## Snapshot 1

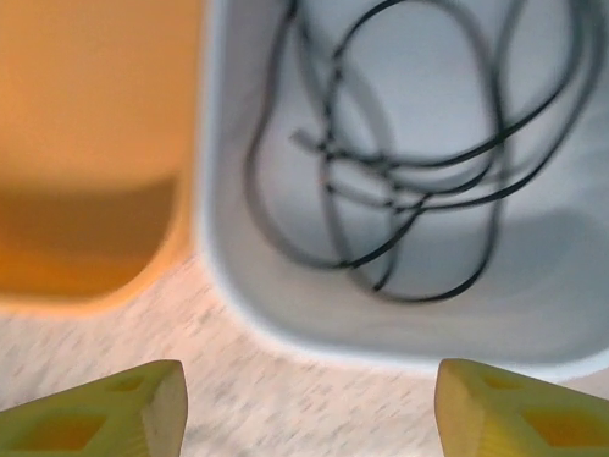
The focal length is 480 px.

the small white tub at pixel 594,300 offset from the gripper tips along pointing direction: 6.6 cm
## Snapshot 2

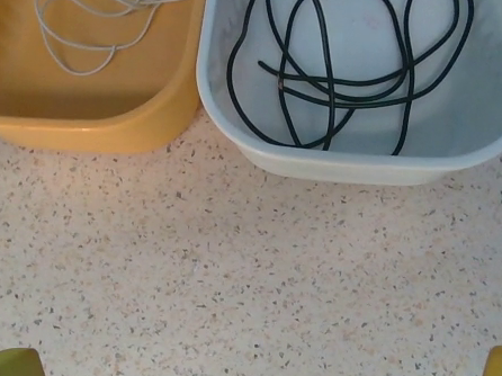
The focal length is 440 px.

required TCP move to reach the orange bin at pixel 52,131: 10.3 cm left; 1.0 cm up; 14.4 cm forward
